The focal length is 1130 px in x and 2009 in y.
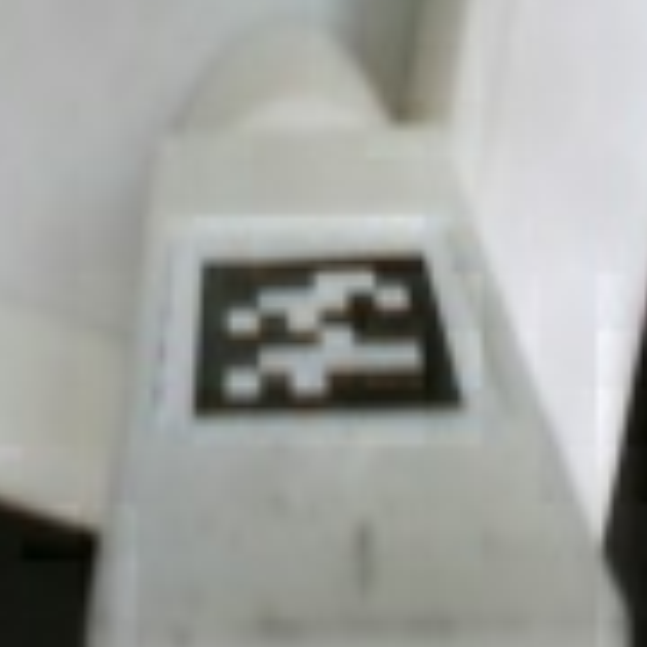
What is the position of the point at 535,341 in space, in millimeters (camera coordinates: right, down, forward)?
(24, 1, 129)

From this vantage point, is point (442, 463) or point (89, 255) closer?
point (442, 463)

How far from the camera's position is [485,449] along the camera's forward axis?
0.077 m

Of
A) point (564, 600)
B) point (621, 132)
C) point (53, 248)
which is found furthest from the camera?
point (53, 248)

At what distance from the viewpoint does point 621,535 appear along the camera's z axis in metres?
0.167

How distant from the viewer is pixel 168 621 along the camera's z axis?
2.57 inches

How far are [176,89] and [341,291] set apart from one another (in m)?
0.063

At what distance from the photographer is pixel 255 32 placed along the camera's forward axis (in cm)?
14.7

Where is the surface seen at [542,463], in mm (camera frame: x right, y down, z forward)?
(14, 5, 76)

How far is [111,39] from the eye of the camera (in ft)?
0.479

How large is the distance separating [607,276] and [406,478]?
0.197 feet

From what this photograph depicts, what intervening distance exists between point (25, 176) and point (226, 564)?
0.089m

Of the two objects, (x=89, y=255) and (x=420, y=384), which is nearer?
(x=420, y=384)

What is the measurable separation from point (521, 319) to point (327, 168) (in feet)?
0.106

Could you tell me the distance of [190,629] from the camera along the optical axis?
0.065 m

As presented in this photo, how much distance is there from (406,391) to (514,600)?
16mm

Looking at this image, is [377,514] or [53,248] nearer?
[377,514]

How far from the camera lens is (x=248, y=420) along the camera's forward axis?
79mm

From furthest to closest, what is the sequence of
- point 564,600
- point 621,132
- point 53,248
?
1. point 53,248
2. point 621,132
3. point 564,600

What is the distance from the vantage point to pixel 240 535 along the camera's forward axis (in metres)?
0.071

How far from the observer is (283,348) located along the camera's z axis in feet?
0.279

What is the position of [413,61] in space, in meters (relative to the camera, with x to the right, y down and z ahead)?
(0.012, -0.019, 0.149)
